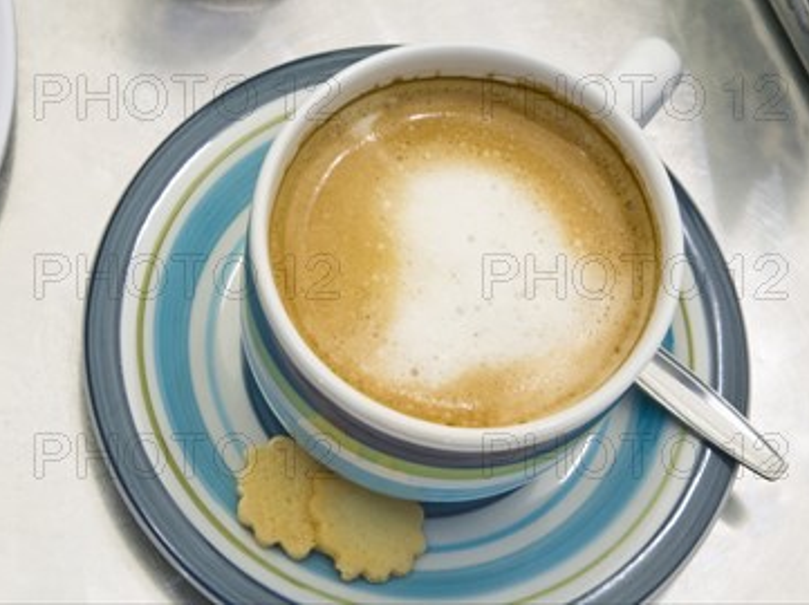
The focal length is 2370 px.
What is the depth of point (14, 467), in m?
0.585
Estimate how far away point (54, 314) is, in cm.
60.1
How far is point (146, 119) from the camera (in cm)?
62.7
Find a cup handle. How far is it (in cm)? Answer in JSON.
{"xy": [646, 77], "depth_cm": 53.8}
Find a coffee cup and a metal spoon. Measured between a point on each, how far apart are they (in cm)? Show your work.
Coffee cup: pixel (462, 265), depth ≈ 51.4 cm
Metal spoon: pixel (709, 415), depth ≈ 53.9 cm
Gap in the image plane ≈ 6.8 cm
Depth gap = 53.9 − 51.4 = 2.5 cm
Distance = √(gap in the image plane² + depth gap²) = √(6.8² + 2.5²) = 7.2 cm
